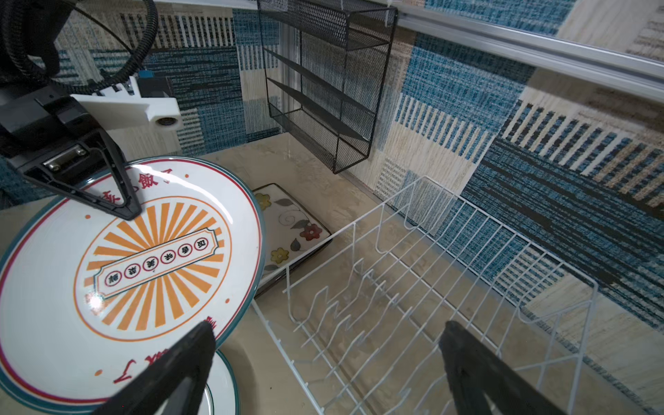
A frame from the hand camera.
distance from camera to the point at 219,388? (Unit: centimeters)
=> Roughly 31 centimeters.
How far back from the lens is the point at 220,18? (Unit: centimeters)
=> The point at 220,18 sits about 61 centimeters away.
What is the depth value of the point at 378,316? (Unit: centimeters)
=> Close to 42 centimeters.
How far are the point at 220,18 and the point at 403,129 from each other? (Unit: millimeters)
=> About 548 millimeters apart.
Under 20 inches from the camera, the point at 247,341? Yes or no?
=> yes
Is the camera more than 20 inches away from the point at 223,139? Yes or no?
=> yes
